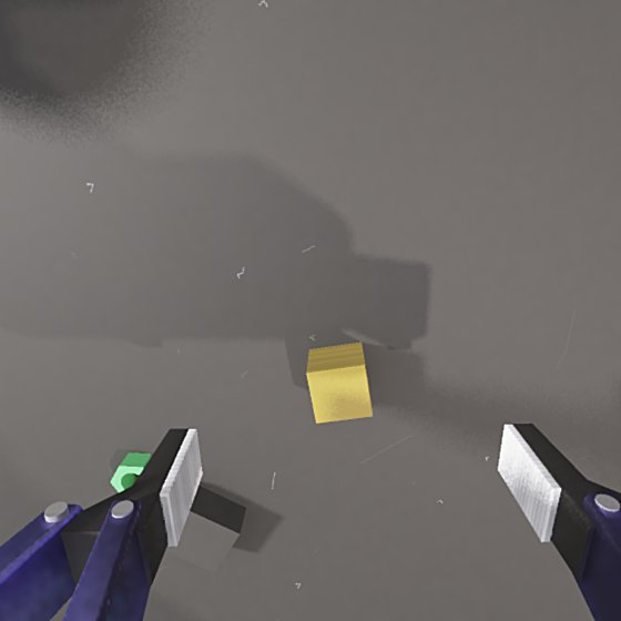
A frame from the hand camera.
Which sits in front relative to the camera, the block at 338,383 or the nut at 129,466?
The block
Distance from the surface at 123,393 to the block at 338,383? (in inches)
4.1 inches
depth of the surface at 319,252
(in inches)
6.8 inches
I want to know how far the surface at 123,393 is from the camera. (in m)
0.199 metres
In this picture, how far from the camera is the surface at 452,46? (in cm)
14.8 centimetres
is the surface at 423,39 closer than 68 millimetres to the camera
No
